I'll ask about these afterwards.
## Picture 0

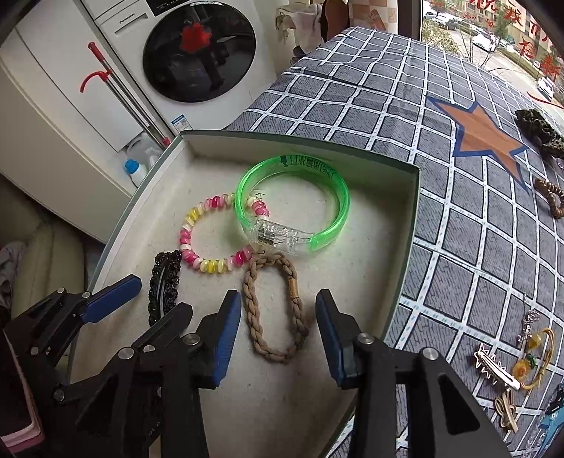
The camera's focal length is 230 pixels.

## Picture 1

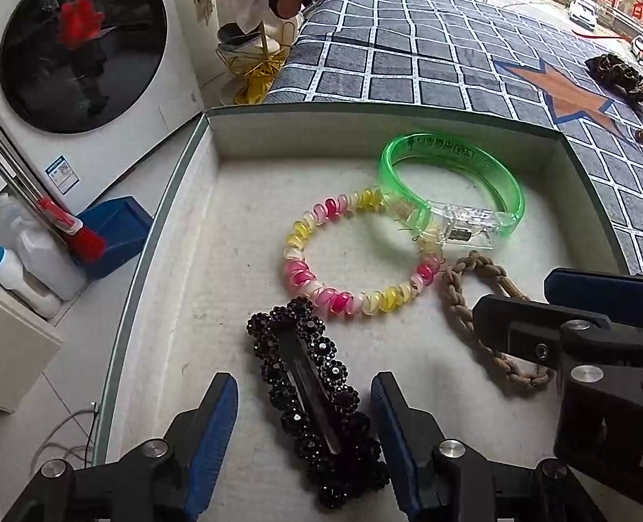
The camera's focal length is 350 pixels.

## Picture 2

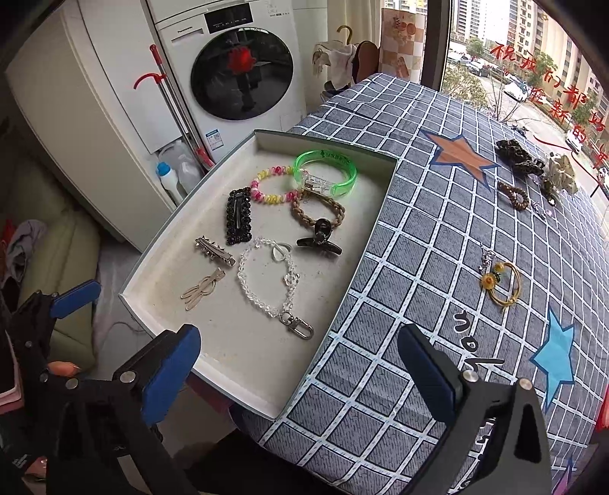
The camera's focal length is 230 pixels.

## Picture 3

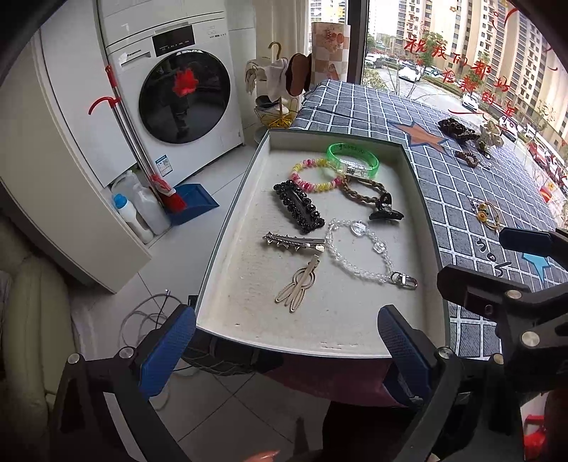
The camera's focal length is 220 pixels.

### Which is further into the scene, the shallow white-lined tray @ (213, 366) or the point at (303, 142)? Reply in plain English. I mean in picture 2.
Of the two, the shallow white-lined tray @ (213, 366) and the point at (303, 142), the farther is the point at (303, 142).

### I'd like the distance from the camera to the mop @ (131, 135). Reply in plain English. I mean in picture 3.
The camera is separated from the mop @ (131, 135) by 601 millimetres.

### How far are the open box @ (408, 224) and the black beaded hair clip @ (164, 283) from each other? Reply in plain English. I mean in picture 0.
From the open box @ (408, 224) to the black beaded hair clip @ (164, 283) it is 169 millimetres.

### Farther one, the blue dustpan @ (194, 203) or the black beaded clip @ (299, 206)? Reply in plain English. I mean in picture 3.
Of the pair the blue dustpan @ (194, 203) and the black beaded clip @ (299, 206), the one farther out is the blue dustpan.

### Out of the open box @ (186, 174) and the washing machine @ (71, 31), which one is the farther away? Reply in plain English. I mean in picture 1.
For the open box @ (186, 174) versus the washing machine @ (71, 31), the deeper object is the washing machine.

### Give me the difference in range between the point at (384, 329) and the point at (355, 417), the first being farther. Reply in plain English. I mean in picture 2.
The extra depth of the point at (384, 329) over the point at (355, 417) is 33 millimetres.

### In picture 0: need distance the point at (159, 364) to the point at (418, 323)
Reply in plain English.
The estimated distance from the point at (418, 323) to the point at (159, 364) is 140 millimetres.

